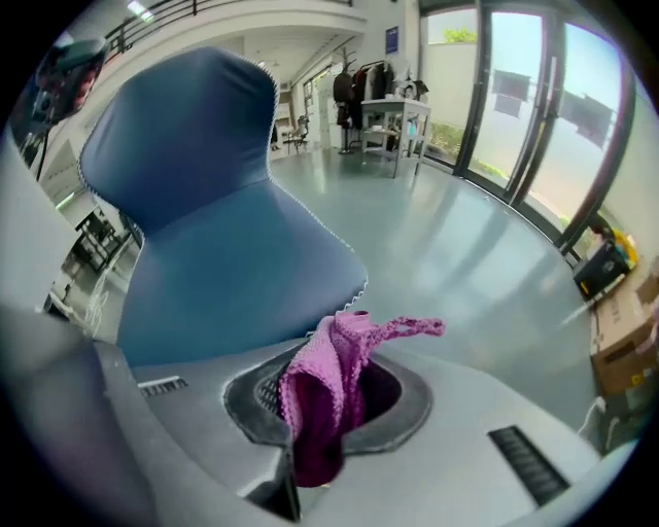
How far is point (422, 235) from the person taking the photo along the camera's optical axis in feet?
3.08

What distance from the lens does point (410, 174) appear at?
1.65 metres

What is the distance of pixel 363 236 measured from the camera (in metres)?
0.97

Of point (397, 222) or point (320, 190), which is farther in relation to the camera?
point (320, 190)

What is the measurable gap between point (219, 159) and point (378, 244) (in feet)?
2.77

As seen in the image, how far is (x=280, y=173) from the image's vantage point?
1999 mm

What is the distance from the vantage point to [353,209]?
3.850 ft

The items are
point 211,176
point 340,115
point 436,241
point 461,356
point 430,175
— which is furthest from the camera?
point 340,115

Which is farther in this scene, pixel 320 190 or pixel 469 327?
pixel 320 190

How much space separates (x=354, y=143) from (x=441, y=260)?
2.97 meters

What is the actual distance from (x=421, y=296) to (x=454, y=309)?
17.5 centimetres

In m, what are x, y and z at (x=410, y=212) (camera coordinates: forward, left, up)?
(1.110, -0.611, 0.367)

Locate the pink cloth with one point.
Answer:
(346, 345)

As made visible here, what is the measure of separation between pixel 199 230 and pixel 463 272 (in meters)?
1.13

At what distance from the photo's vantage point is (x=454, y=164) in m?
1.65

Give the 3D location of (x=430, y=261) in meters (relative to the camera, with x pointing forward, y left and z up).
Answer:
(0.797, -0.562, -0.014)

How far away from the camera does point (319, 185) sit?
1539 mm

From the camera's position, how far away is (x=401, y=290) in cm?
70.0
